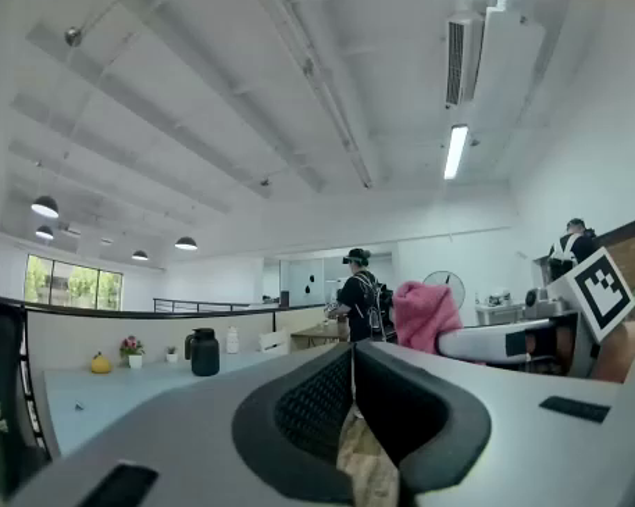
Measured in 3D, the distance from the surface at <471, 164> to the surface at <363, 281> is 322 centimetres.
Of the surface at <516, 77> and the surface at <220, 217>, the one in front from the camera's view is the surface at <516, 77>.
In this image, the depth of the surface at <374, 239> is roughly 405 centimetres.
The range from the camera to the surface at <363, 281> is 176 centimetres.
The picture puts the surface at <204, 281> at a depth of 566 centimetres.
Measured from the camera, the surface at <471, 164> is 296 centimetres away.
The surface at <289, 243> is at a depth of 481 centimetres.
